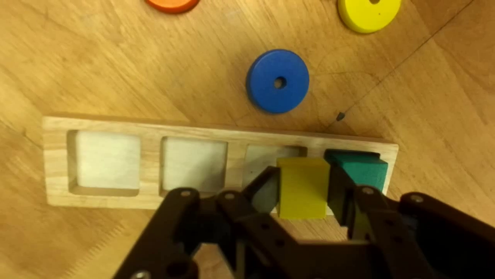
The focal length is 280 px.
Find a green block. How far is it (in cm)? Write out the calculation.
Pixel: (365, 168)
Opposite edges: (325, 156), (386, 174)
Span in the image = √((386 - 325)² + (174 - 156)²) = 64 px
Real span ≈ 3.9 cm
Distance from the camera = focal length × real span / span in the image = 280 × 3.9 / 64 = 17.1 cm
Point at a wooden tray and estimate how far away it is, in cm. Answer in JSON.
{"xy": [185, 130], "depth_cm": 16.4}
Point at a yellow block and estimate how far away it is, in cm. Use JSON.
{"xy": [303, 193], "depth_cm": 15.5}
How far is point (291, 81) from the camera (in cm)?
16.9
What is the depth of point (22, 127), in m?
0.164
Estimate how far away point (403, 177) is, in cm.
20.9
